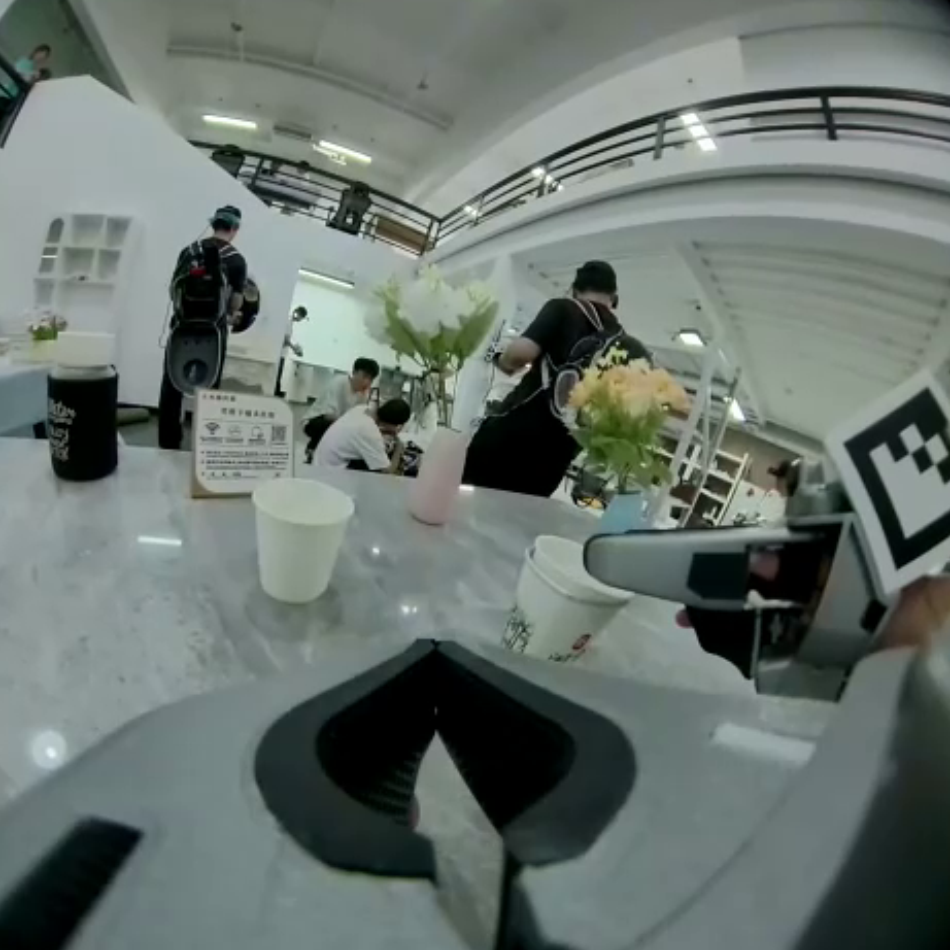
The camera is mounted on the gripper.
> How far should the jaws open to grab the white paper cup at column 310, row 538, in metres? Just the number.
0.056
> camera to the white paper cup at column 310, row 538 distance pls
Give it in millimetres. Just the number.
191
